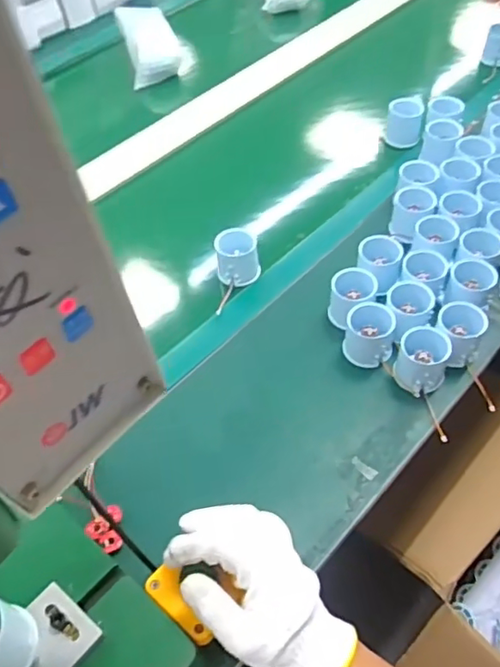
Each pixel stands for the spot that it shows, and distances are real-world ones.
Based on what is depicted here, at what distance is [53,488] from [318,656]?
29.2 cm

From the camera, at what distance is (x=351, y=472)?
563mm

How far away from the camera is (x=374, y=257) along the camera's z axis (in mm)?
707

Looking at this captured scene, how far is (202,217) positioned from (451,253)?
1.324 metres

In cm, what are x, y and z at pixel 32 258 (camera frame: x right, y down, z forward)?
(-6.8, -2.3, 19.0)

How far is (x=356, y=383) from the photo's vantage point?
644 mm

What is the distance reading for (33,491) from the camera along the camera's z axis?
23.8 cm

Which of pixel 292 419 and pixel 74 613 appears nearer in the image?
pixel 74 613

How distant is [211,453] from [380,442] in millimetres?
176

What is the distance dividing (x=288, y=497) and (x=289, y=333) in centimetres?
19.9

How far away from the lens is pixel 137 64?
1.114m

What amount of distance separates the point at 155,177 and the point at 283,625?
1591 millimetres

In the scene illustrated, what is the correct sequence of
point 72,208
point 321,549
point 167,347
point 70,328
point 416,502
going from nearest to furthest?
point 72,208
point 70,328
point 321,549
point 167,347
point 416,502

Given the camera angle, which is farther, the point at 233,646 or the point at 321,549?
the point at 321,549

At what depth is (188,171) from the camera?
1.831 metres

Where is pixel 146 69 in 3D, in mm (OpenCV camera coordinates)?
(-184, -471, 1104)

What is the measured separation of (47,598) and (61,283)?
0.333m

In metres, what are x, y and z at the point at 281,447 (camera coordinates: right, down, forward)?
(0.033, 0.119, 0.592)

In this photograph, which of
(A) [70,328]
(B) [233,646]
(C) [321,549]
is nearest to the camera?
(A) [70,328]

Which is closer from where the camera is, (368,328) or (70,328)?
(70,328)

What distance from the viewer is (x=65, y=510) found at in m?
0.517

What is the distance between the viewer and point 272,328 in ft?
2.236

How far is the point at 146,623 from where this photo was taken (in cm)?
43.2
